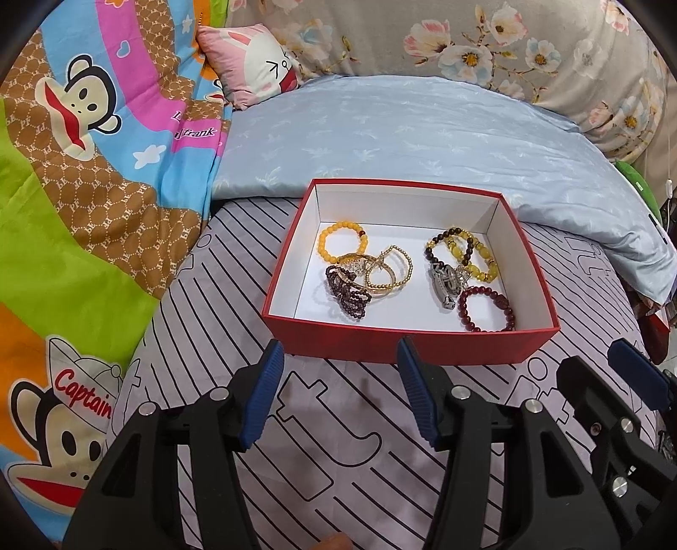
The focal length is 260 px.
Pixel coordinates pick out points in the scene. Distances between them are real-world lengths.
> Can you measure the spot at (515, 251) to the spot at (259, 139)?
47.6 centimeters
> If I'm looking through this camera, how far away is the spot at (515, 251)?
22.7 centimeters
> In terms of distance to the camera, which is greater: the spot at (362, 239) or the spot at (435, 420)?
the spot at (362, 239)
> The spot at (457, 170) or the spot at (396, 321), which one's closer?
the spot at (396, 321)
> I'm trying to figure out how much farther back the spot at (259, 139) is than the spot at (140, 302). Any idea?
17.7 centimeters
> How far do you reckon the spot at (435, 420) is from the spot at (362, 239)?
24.9 centimeters
> Any idea how far the spot at (140, 302) is from the spot at (396, 321)?
32.2 centimeters
